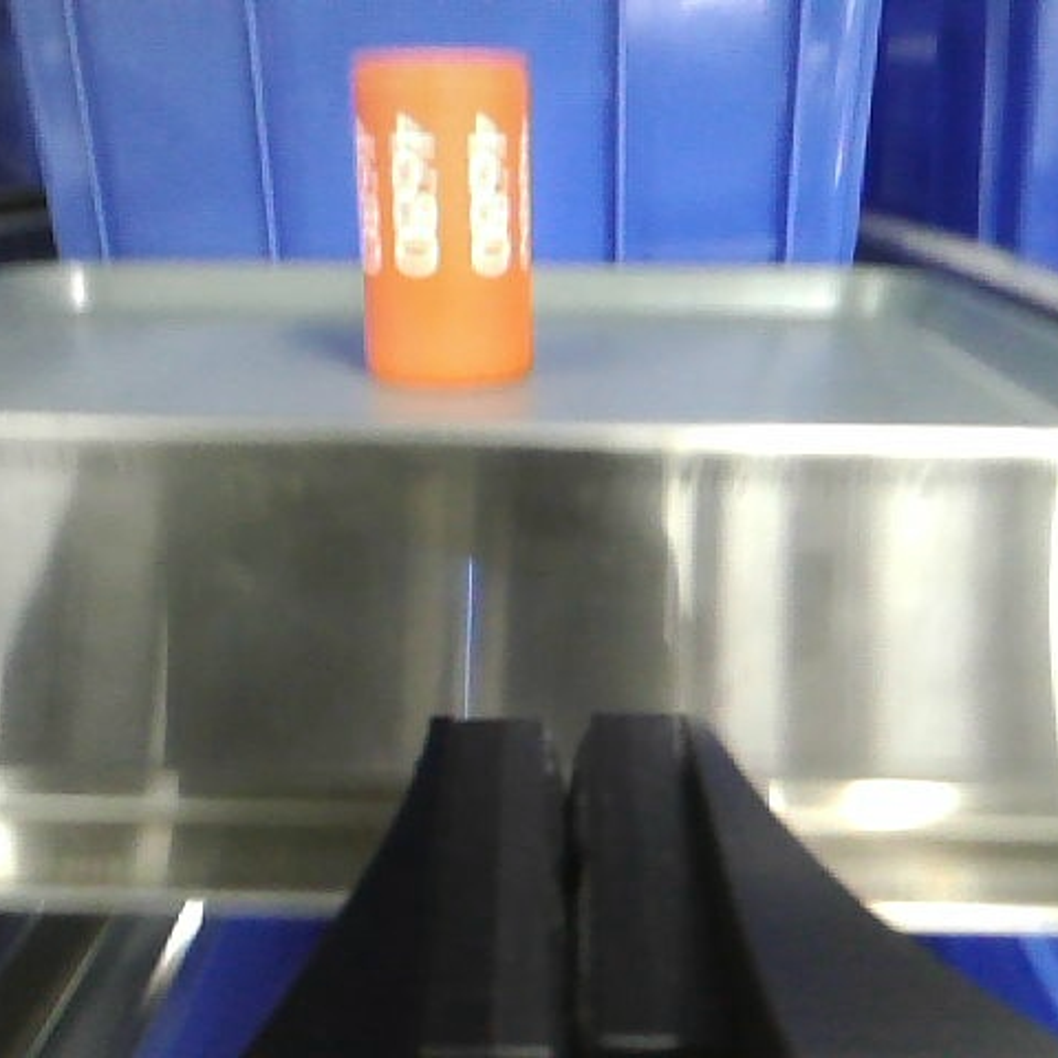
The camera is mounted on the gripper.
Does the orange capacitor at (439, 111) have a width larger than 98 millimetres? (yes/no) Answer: no
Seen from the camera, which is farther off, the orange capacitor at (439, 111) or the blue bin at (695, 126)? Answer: the blue bin
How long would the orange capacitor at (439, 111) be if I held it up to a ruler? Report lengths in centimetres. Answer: 8.2 centimetres
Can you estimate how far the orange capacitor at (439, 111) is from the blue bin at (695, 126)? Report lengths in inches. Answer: 7.2 inches
